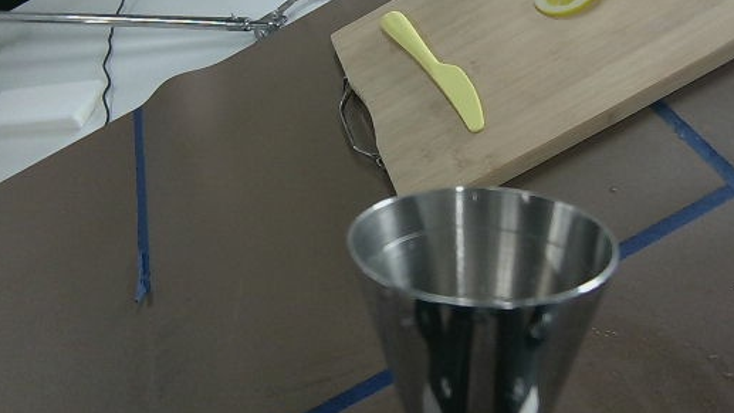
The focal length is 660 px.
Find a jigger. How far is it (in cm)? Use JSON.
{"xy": [460, 358], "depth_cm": 18.0}
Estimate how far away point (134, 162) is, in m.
0.62
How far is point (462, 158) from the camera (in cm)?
46.2
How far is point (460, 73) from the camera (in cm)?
51.5
